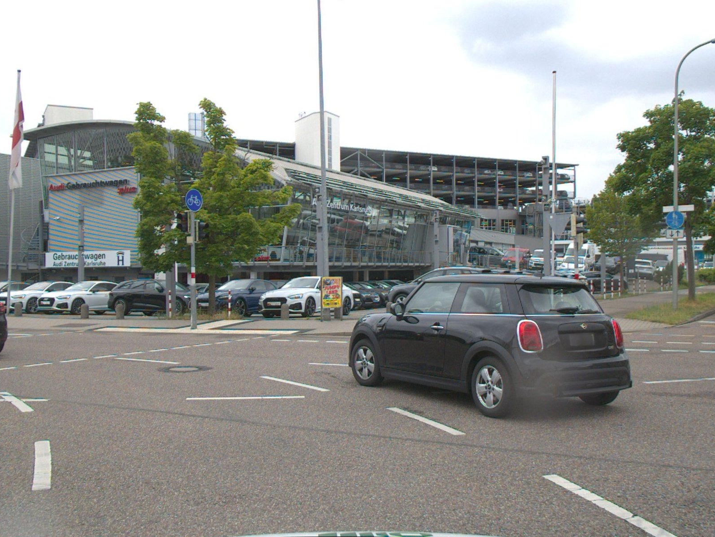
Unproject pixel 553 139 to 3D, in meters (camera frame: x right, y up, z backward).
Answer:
(7.55, 4.72, -28.01)

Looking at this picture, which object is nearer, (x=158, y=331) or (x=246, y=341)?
(x=246, y=341)

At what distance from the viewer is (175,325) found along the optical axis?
2139cm

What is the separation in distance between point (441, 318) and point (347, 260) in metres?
44.0

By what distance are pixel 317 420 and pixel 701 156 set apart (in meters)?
24.2

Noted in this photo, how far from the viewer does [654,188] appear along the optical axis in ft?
97.6

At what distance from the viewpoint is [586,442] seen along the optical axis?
20.6 feet

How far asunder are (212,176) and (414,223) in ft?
127

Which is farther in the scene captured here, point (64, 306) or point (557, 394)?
point (64, 306)

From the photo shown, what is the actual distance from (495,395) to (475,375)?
1.61 ft

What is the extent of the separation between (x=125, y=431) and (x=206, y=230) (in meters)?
15.5

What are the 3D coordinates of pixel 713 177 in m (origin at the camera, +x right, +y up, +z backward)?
(12.89, 3.14, -26.51)

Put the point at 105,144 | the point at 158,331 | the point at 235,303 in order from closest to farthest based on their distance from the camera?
the point at 158,331, the point at 235,303, the point at 105,144

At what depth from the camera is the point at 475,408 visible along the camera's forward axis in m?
7.86

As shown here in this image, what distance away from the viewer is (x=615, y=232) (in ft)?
128

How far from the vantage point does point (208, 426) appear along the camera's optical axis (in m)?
6.90

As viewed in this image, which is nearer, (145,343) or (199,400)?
(199,400)

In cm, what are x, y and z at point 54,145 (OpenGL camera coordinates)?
(-2200, 849, -5172)

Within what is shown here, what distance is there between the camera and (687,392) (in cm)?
891

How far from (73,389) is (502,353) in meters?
5.46

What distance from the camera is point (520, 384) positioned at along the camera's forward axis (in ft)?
23.2

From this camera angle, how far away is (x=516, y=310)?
8.06 meters

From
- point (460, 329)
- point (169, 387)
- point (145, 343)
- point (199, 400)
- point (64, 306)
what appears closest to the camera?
point (460, 329)
